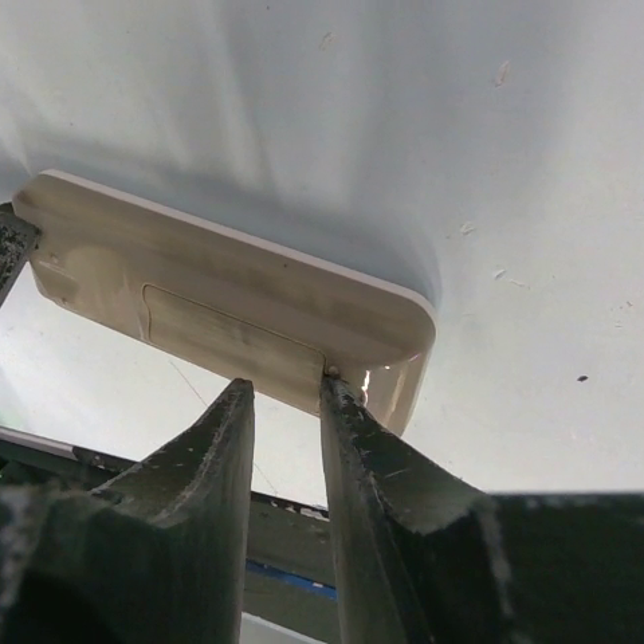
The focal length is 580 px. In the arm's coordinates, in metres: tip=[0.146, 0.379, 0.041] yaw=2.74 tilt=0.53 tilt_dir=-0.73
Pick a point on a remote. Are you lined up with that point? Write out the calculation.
Remote: pixel (120, 247)
Spot straight below the gripper: (294, 381)
Gap right in the picture ≈ -0.057 m
Gap up in the picture ≈ 0.022 m
Picture right, in the arm's axes = (cos(yaw), sin(yaw)) = (cos(2.74), sin(2.74)) = (-0.920, 0.391)
Picture up, in the arm's axes = (-sin(yaw), cos(yaw)) = (-0.391, -0.920)
Move = gap right × picture right + gap up × picture up = -0.057 × (-0.920, 0.391) + 0.022 × (-0.391, -0.920) = (0.044, -0.043) m
Target = tip + move = (0.146, 0.379) + (0.044, -0.043) = (0.190, 0.336) m
Distance to move = √(0.044² + (-0.043)²) = 0.062 m
Lined up (within 0.02 m)? 0.062 ≥ 0.02, so no
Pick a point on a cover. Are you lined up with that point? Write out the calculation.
Cover: pixel (235, 329)
Spot straight below the gripper: (294, 381)
Gap right in the picture ≈ -0.018 m
Gap up in the picture ≈ 0.011 m
Picture right, in the arm's axes = (cos(yaw), sin(yaw)) = (cos(2.74), sin(2.74)) = (-0.920, 0.391)
Picture up, in the arm's axes = (-sin(yaw), cos(yaw)) = (-0.391, -0.920)
Move = gap right × picture right + gap up × picture up = -0.018 × (-0.920, 0.391) + 0.011 × (-0.391, -0.920) = (0.012, -0.017) m
Target = tip + move = (0.146, 0.379) + (0.012, -0.017) = (0.158, 0.362) m
Distance to move = √(0.012² + (-0.017)²) = 0.021 m
Lined up (within 0.02 m)? 0.021 ≥ 0.02, so no
